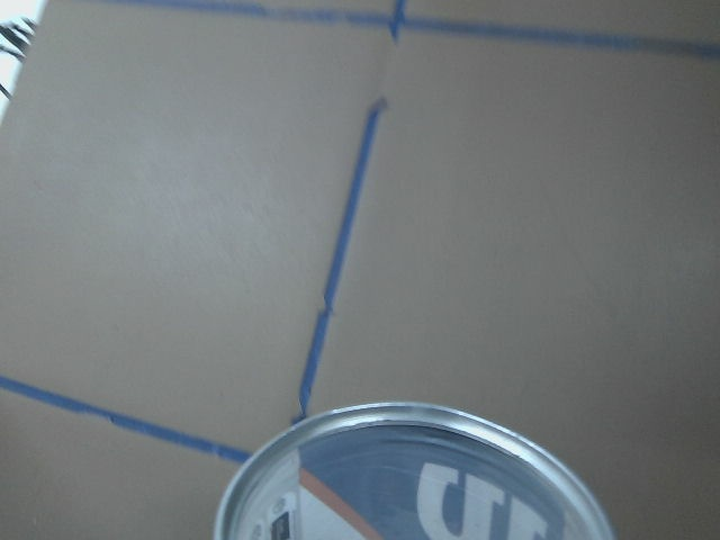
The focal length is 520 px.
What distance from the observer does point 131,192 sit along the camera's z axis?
0.50m

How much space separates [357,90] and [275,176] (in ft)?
0.35

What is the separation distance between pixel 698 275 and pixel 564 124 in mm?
155

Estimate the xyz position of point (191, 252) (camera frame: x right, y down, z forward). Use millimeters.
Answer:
(-152, -18, 471)

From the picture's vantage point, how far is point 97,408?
454mm

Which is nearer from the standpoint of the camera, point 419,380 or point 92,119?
point 419,380

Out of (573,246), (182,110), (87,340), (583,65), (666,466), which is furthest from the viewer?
(182,110)

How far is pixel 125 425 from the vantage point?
44.5cm

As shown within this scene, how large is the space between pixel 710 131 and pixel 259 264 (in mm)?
378

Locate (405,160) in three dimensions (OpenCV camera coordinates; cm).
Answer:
(3.9, -9.7, 45.1)

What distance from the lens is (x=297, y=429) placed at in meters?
0.15

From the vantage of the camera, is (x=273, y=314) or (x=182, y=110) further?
(x=182, y=110)

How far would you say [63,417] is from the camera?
458 mm

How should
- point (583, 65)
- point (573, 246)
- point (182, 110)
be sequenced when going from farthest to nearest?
point (182, 110)
point (583, 65)
point (573, 246)

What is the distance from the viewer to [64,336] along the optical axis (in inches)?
18.76

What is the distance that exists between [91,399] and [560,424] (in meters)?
0.39

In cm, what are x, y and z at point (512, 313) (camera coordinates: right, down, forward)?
(11.7, 3.1, 40.4)

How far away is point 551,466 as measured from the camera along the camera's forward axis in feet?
0.48

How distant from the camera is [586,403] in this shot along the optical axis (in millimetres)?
378

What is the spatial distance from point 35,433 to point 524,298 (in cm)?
43.4

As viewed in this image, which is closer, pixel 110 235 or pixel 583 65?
pixel 583 65

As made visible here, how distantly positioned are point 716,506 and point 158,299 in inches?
17.91

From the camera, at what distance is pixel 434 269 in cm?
42.4
